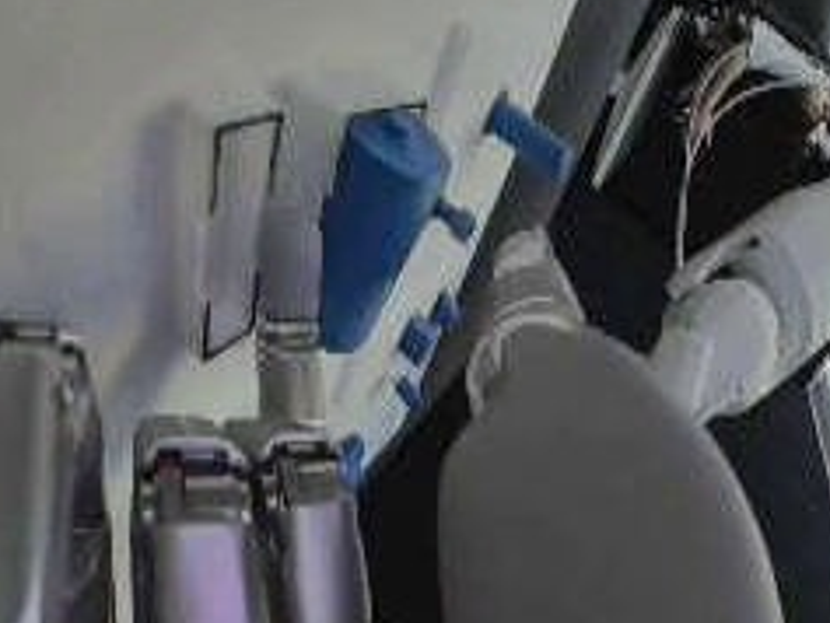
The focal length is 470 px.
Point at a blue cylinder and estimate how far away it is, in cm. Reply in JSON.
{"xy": [390, 176], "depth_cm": 11.2}
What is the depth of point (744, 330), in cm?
28.7
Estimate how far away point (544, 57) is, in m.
0.249
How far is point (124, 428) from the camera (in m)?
0.124
